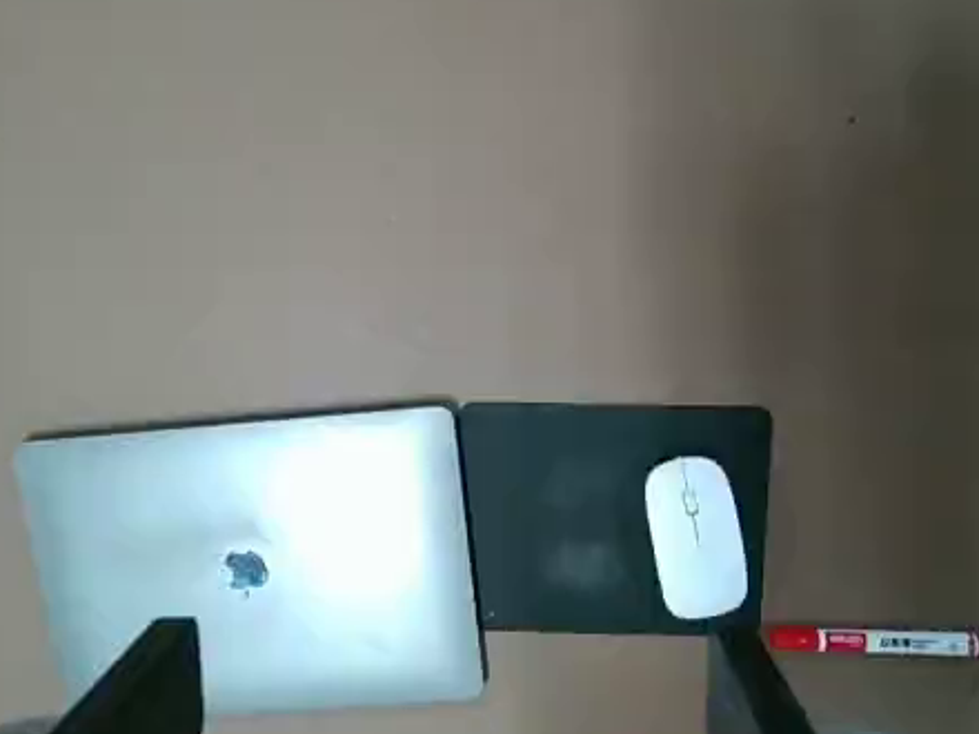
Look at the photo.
<question>Estimate the width of the silver laptop: is it below 9 cm?
A. No B. Yes</question>
<answer>A</answer>
<question>Would the silver laptop have to shift to the right or to the left to be centred horizontally in the shot?
A. left B. right</question>
<answer>B</answer>
